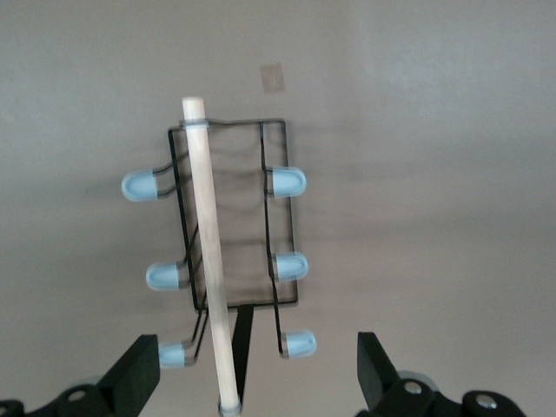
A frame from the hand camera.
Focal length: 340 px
the spot at pixel (76, 195) or the spot at pixel (175, 369) in front	the spot at pixel (76, 195)
the spot at pixel (372, 191) depth from viewpoint	15.6 inches
camera depth of the spot at pixel (333, 247)	16.3 inches
farther from lens, the spot at pixel (222, 314) or the spot at pixel (399, 45)	the spot at pixel (399, 45)
